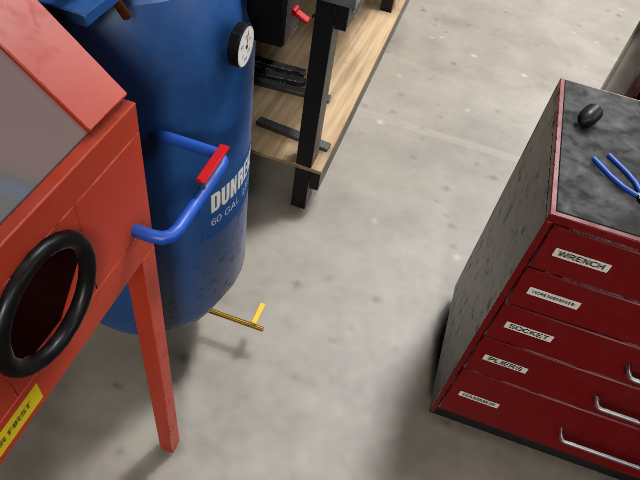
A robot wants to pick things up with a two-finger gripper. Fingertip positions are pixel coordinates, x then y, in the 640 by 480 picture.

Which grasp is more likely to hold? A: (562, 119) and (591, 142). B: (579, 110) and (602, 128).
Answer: B

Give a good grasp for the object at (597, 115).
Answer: [[576, 113], [596, 129]]

